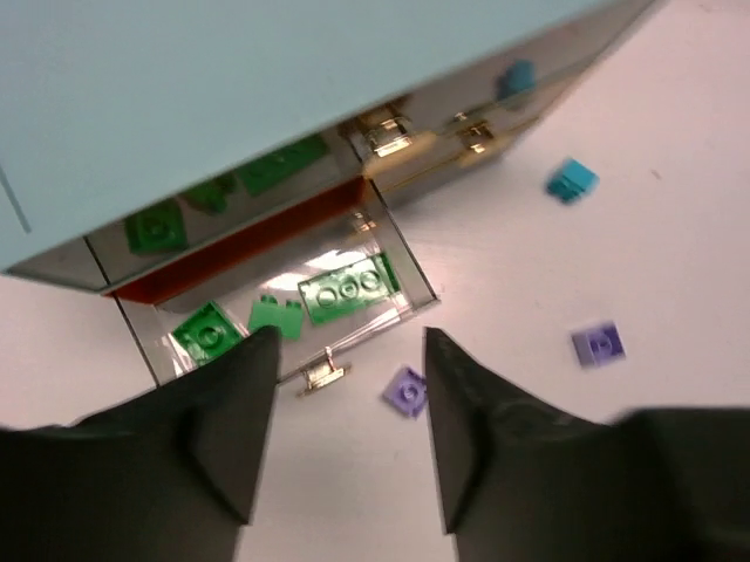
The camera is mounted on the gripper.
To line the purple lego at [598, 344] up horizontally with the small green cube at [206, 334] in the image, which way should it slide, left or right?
Left
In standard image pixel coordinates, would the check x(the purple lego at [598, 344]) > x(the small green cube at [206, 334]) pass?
Yes
